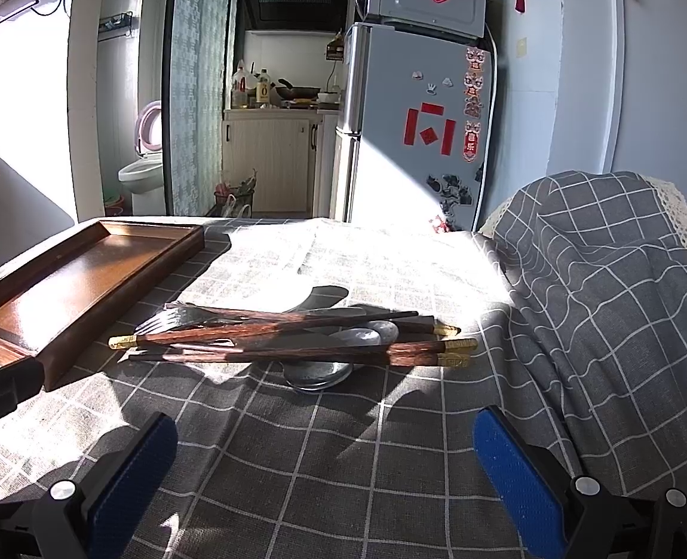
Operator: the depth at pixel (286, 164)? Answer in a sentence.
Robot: The depth of pixel (286, 164) is 220.1 cm.
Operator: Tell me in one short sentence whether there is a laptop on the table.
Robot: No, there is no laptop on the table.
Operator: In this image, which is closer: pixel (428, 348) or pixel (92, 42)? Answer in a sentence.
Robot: Depth-wise, of pixel (428, 348) and pixel (92, 42), the nearer is pixel (428, 348).
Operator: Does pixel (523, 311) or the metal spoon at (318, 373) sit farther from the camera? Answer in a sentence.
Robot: Of pixel (523, 311) and the metal spoon at (318, 373), the camera is farther from pixel (523, 311).
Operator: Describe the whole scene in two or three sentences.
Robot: A pile of chopsticks and metal cutlery lies on a table covered with a grey checked cloth, with a brown tray to the left and two blue-padded gripper fingers in the foreground. Behind the table are a fridge decorated with red stickers, a kitchen counter with bottles and a pan, and a toilet seen through a doorway. Bright sunlight falls across part of the table and the fridge.
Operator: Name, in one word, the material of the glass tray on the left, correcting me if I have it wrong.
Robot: Wood
